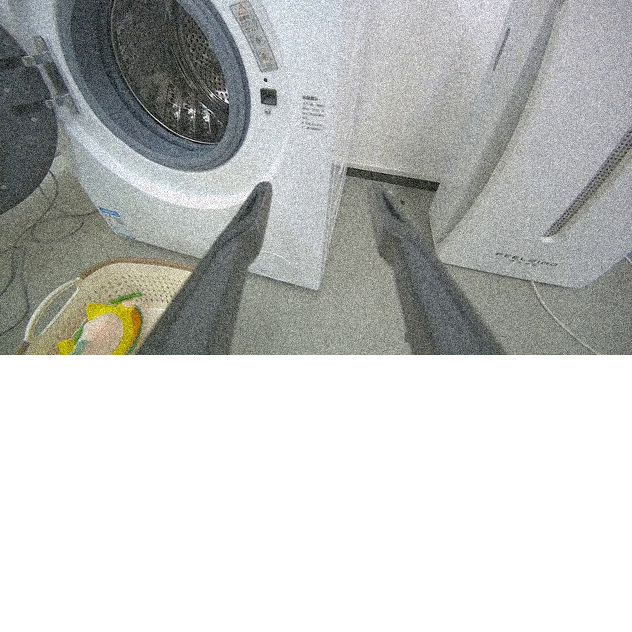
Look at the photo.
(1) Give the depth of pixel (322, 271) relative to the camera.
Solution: 0.570 m
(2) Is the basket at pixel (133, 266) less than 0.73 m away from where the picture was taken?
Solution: Yep
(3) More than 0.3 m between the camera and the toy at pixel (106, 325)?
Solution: Yep
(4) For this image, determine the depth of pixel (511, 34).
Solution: 0.437 m
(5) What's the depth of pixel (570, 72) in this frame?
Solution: 0.348 m
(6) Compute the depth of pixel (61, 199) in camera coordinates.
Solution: 0.856 m
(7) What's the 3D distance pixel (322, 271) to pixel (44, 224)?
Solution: 0.934 m
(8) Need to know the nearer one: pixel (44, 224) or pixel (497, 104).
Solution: Pixel (497, 104)
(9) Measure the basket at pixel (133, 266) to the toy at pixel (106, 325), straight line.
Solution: 0.125 m
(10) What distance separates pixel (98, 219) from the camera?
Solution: 0.784 m
